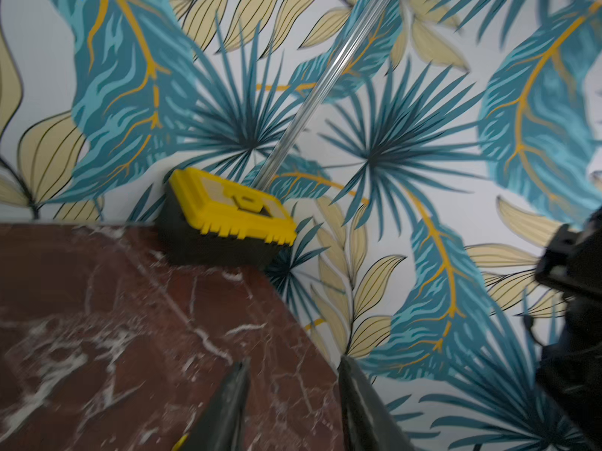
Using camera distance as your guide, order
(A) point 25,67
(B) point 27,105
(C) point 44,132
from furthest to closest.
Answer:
(C) point 44,132, (B) point 27,105, (A) point 25,67

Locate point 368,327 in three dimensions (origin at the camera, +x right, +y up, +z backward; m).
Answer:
(0.190, -0.274, -0.730)

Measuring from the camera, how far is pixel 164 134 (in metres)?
0.55

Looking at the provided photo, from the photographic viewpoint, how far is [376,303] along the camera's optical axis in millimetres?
719

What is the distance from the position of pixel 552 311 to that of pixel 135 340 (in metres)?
0.82

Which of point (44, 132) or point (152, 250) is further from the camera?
point (152, 250)

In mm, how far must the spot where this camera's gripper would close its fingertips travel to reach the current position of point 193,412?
412

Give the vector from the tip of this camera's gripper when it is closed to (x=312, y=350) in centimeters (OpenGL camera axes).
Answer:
(3.4, -27.2, -60.3)

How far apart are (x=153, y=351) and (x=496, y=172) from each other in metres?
0.78

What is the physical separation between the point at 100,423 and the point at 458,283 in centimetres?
72.0

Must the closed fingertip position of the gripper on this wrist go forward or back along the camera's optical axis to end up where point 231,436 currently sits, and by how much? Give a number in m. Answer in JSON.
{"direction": "back", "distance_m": 0.022}

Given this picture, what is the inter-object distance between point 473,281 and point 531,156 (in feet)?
0.93

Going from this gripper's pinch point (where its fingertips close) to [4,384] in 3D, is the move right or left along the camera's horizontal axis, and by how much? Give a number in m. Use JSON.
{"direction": "left", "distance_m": 0.344}

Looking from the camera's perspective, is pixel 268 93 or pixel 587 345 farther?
pixel 268 93

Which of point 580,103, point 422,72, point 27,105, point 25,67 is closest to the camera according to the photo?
point 25,67

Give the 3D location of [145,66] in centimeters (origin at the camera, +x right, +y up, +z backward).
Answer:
(-27.9, 26.5, -44.0)

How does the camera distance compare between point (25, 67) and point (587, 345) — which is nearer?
point (587, 345)

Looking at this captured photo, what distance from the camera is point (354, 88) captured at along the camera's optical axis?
2.464 feet

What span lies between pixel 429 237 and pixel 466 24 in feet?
1.60

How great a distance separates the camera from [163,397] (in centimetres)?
38.3

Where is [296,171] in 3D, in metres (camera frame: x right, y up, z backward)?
(-0.017, 0.166, -0.839)

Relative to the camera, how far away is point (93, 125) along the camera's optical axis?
1.448 ft

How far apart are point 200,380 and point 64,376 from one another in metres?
0.19

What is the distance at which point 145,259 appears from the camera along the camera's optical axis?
545mm

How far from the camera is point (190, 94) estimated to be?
531mm

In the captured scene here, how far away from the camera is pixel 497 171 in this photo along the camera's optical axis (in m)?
0.59

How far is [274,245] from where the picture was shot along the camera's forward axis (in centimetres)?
73.3
